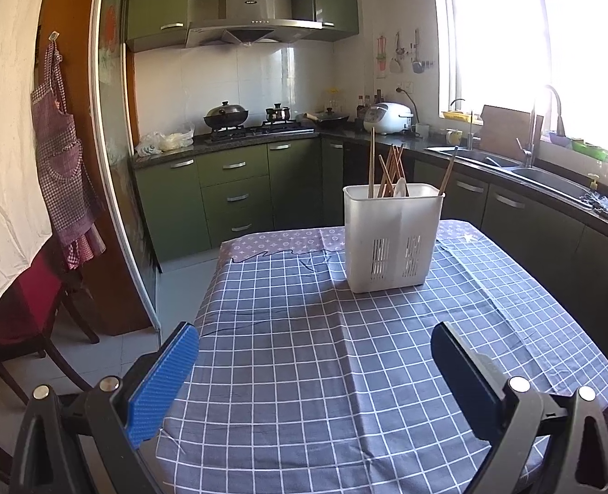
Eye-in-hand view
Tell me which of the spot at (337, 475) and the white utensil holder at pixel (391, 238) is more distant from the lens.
The white utensil holder at pixel (391, 238).
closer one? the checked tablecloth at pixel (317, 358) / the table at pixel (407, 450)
The table.
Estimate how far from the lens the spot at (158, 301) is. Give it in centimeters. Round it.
154 cm.
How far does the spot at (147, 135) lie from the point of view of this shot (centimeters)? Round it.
159 cm.
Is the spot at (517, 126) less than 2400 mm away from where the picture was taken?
Yes.
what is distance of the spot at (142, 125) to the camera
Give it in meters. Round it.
1.74 m.
